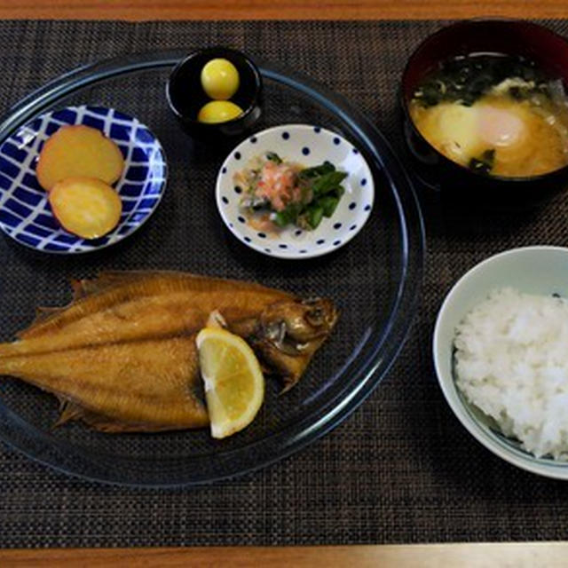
Pick the nearer of the lemon wedge located at (229, 381) and the white ceramic plate located at (309, 156).
Options: the white ceramic plate | the lemon wedge
Answer:
the lemon wedge
how far away is the small black bowl located at (196, 97) from the yellow pickled quail egg located at (218, 112)
Options: 1.3 cm | 2.6 cm
Answer:
2.6 cm
please estimate depth for the sliced sweet potato located at (78, 156)
Options: 133.4 cm | 190.2 cm | 93.6 cm | 65.6 cm
Answer:
65.6 cm
Work out how far the small black bowl located at (196, 97) is from the camera's viewpoint.
Options: 68.1 cm | 125.7 cm | 20.0 cm | 36.9 cm
Answer:
68.1 cm
how far away is the yellow pickled quail egg located at (218, 112) from the camera in this shot
Options: 113.0 cm | 39.0 cm | 66.4 cm
Answer:
66.4 cm
the depth at point (5, 293)?
Options: 37.8 cm | 63.2 cm | 105.5 cm
Answer:
63.2 cm
How far away does point (437, 422) sit from the point where this was shot?
Options: 59.0 cm | 40.7 cm | 85.5 cm | 123.9 cm
Answer:
59.0 cm
Could you estimate how far point (343, 191) is from the camera?
Options: 65.6 cm | 35.2 cm | 18.9 cm | 10.2 cm
Answer:
65.6 cm
